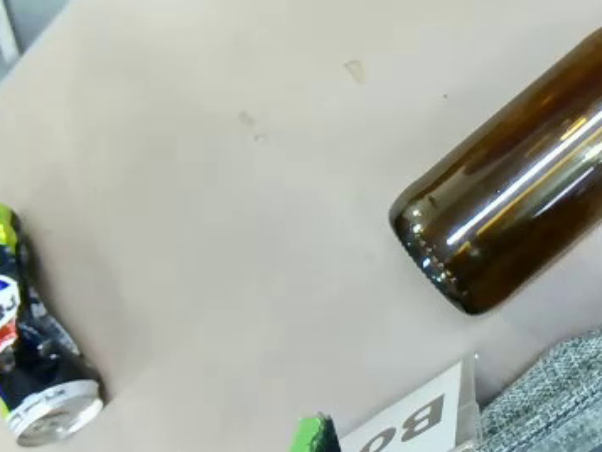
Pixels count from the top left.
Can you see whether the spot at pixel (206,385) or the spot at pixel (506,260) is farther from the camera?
The spot at pixel (206,385) is further.

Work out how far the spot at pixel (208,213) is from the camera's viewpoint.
Looks like 290 mm.

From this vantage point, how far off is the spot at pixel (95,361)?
I'd say 310 mm.

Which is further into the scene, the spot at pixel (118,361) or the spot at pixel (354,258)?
The spot at pixel (118,361) is deeper.

